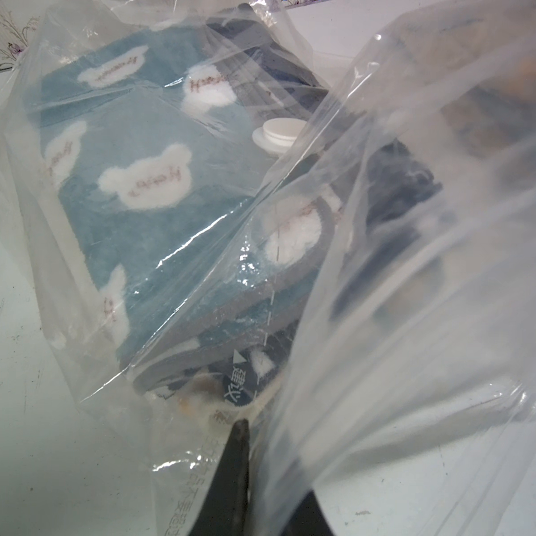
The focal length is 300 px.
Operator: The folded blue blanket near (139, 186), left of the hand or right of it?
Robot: left
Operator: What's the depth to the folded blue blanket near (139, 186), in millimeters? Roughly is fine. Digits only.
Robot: 208
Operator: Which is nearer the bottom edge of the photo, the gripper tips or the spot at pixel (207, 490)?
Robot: the spot at pixel (207, 490)
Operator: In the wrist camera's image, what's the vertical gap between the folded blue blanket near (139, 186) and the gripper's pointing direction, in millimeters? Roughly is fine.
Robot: up 40
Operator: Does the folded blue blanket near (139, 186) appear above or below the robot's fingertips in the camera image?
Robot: above
